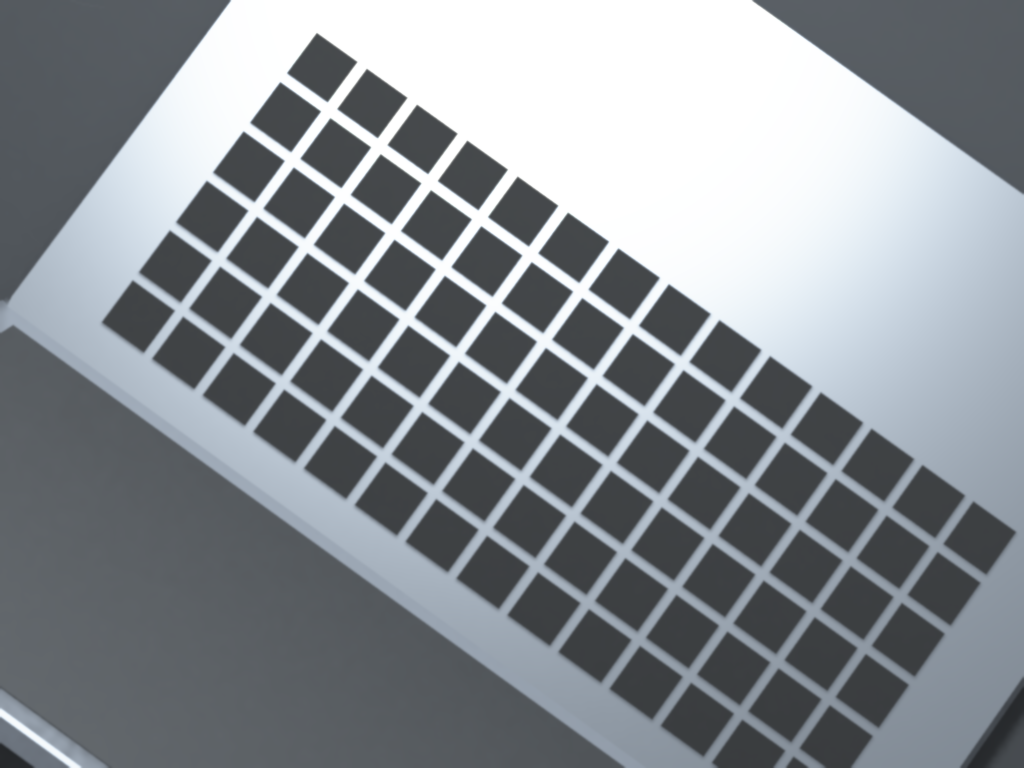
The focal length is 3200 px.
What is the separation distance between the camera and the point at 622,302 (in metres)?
0.976

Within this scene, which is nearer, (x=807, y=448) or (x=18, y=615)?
(x=18, y=615)

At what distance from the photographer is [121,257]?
975mm

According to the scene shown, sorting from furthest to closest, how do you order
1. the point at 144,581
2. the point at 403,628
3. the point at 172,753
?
the point at 403,628
the point at 144,581
the point at 172,753

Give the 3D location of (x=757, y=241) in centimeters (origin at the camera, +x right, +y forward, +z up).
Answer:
(7.5, 97.9, 4.4)

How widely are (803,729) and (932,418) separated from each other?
0.337 feet

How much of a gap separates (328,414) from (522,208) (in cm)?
8.7

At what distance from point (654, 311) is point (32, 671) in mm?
254

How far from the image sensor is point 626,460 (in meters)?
0.971

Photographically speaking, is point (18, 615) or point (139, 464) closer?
point (18, 615)

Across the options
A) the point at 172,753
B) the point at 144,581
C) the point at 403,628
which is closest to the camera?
the point at 172,753

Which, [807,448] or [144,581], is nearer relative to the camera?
[144,581]

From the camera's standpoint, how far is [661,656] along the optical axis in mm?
966

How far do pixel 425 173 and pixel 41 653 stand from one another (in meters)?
0.230

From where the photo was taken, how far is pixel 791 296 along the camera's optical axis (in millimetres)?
978

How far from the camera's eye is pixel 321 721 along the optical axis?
87.1 centimetres

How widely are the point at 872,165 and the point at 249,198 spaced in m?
0.191

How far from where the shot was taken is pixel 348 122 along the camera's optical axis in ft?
3.216

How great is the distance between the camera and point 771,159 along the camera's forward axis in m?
0.982

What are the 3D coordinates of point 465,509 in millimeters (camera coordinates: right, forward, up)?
(-14, 969, -38)

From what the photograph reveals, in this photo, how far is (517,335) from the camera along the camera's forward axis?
3.195 ft

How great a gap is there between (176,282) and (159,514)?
0.291 ft

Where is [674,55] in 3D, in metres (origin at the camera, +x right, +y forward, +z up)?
(0.050, 0.984, 0.101)
